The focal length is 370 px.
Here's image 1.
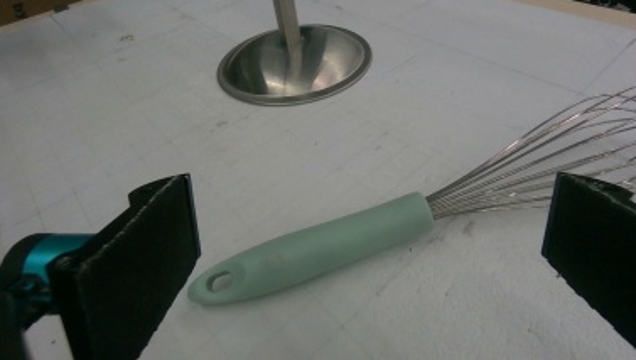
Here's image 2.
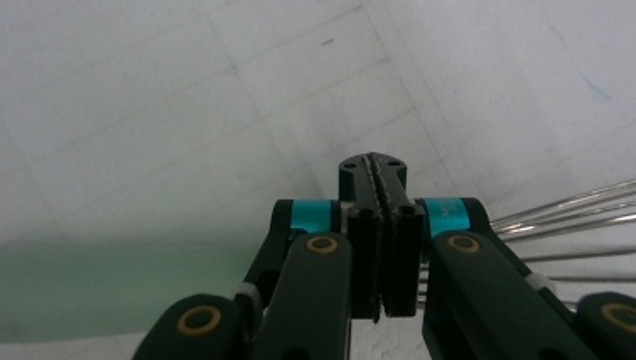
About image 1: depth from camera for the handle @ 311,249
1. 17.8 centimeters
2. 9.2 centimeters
1.
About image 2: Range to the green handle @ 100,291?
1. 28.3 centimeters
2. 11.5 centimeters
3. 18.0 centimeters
2.
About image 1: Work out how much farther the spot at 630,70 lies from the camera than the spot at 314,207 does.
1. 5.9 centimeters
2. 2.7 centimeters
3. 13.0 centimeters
1.
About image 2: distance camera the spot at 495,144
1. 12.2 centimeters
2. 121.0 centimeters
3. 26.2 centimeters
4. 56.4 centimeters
1.
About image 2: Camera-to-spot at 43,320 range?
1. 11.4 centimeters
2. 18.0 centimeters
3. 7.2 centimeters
1.
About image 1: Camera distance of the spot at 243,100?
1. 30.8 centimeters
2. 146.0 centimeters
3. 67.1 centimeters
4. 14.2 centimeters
1.
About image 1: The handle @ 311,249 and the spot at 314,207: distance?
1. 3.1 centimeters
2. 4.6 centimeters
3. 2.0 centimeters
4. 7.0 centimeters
2.
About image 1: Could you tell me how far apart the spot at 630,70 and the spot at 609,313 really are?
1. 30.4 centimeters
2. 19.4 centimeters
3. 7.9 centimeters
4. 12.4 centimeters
1.
